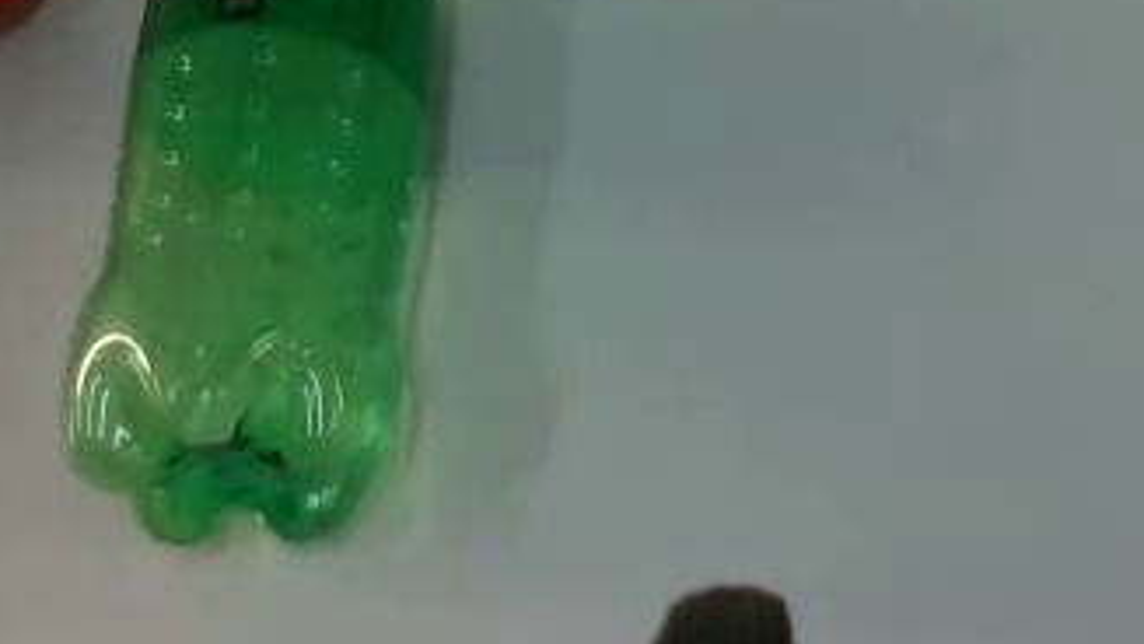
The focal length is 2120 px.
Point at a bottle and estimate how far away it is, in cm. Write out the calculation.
Position in the image: (274, 162)
Endpoints: (131, 92), (441, 128)
Size in pixels = sqrt((441 - 131)**2 + (128 - 92)**2) = 312 px
Actual size ~ 6.7 cm
Depth = focal length * actual size / size in pixels = 2120 * 6.7 / 312 = 45.5 cm
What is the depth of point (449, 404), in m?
0.47
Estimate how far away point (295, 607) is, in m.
0.43
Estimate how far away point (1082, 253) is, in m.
0.48
